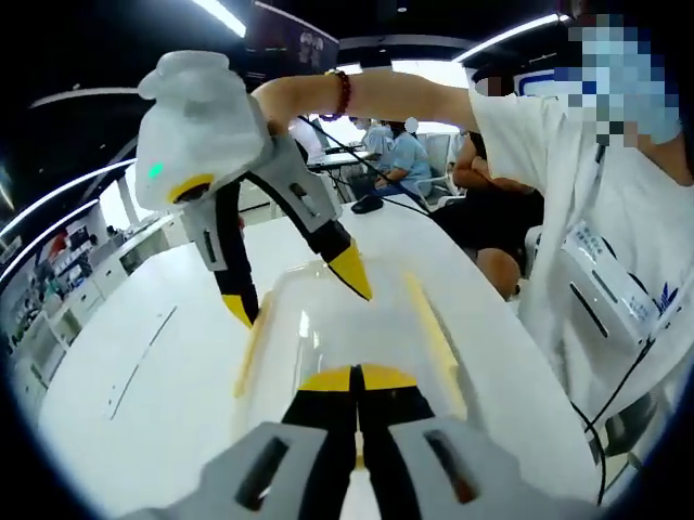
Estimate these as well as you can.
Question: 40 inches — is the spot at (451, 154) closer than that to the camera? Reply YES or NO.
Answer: NO

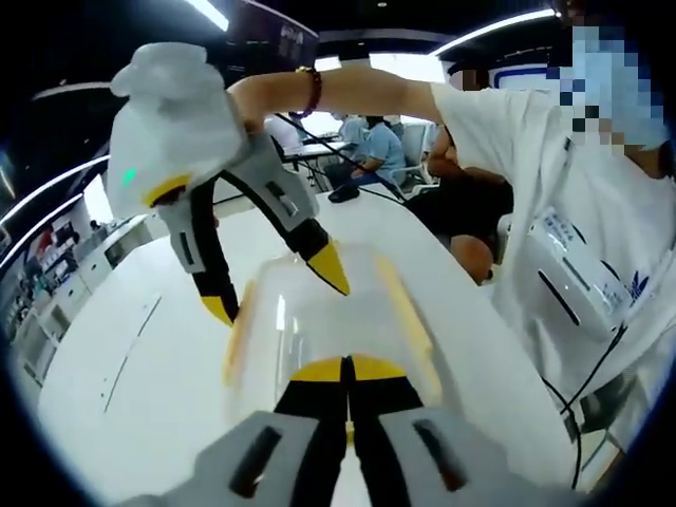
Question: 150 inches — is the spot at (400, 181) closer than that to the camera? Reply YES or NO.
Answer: YES

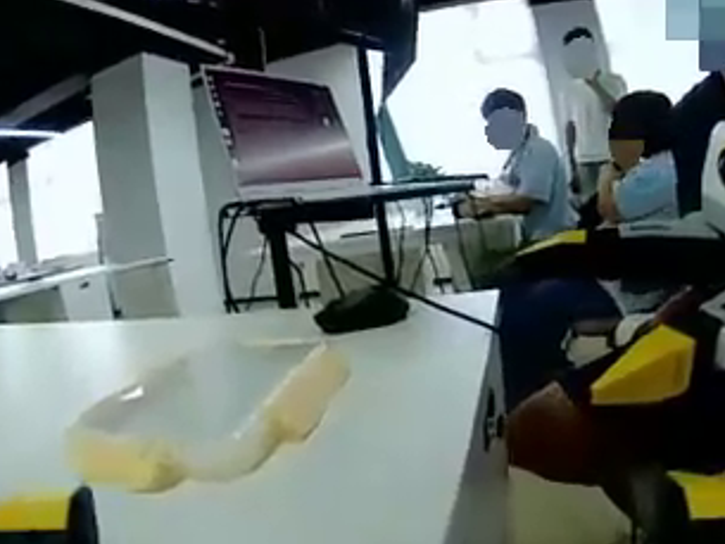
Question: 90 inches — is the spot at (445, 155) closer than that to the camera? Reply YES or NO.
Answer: NO

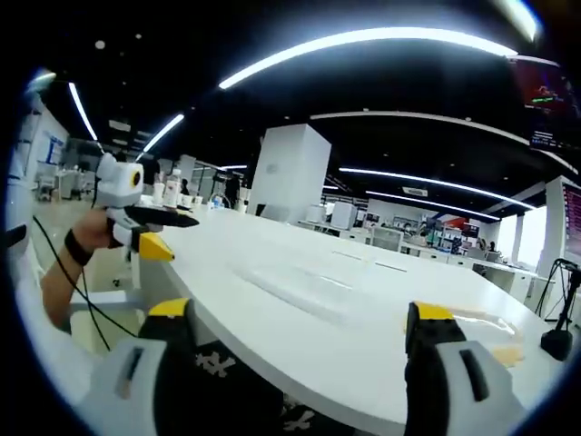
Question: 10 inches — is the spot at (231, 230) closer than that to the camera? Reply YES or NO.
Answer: NO

